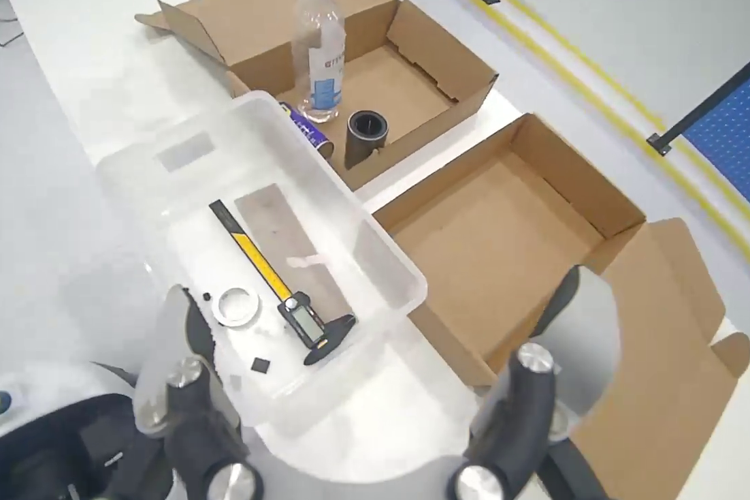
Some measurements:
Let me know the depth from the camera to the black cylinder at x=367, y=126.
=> Estimated at 41.4 centimetres.
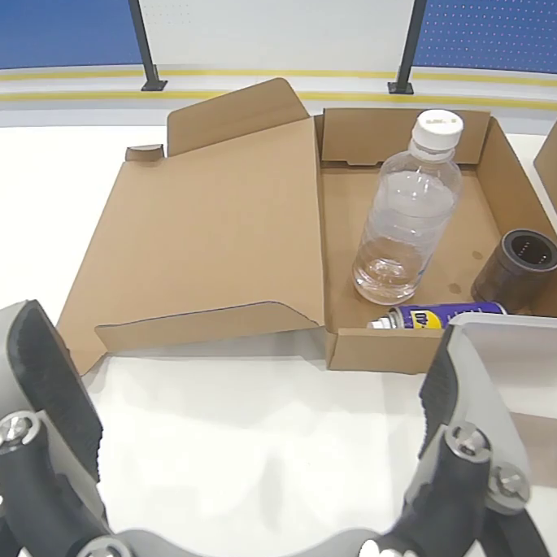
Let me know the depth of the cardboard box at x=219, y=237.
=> Estimated at 40.8 centimetres.
